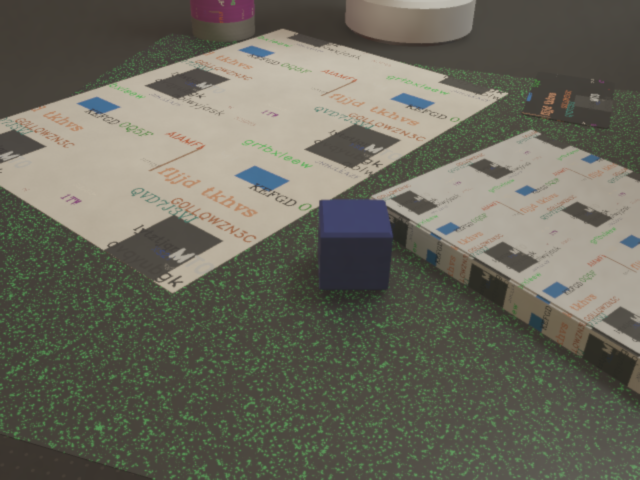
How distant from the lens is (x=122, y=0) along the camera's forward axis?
25.77 inches

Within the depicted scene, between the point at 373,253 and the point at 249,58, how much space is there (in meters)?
0.294

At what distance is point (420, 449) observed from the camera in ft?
0.735

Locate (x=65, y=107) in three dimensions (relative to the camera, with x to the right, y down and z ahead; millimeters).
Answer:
(-162, -84, 443)

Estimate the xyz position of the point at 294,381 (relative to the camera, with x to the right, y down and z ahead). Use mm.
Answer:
(-9, 50, 248)

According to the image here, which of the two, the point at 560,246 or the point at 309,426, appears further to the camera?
the point at 560,246

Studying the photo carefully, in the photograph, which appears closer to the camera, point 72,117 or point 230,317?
point 230,317

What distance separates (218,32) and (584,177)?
0.325 meters

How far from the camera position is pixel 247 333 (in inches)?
10.57

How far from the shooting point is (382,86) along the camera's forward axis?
0.485m

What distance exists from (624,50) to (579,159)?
25.4 centimetres

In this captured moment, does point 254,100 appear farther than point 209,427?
Yes

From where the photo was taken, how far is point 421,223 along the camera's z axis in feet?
1.015

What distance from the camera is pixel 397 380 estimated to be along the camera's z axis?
24.9 cm

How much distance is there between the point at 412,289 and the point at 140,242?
12.5cm

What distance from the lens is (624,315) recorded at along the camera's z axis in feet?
0.850

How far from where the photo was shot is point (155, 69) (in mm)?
504
